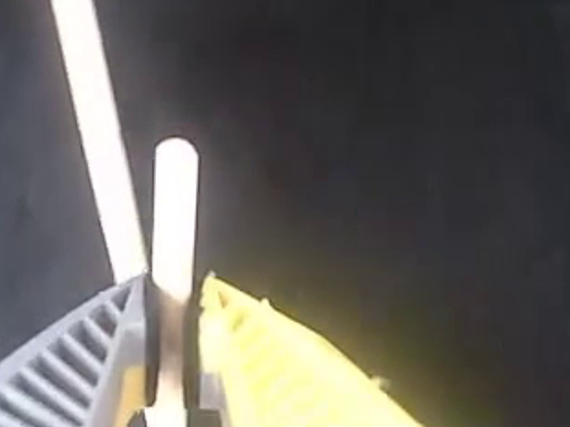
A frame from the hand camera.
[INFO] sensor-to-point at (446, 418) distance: 16.7 cm
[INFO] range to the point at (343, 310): 16.0 cm
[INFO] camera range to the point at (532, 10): 15.8 cm
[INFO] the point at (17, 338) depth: 14.9 cm
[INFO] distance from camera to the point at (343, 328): 16.1 cm
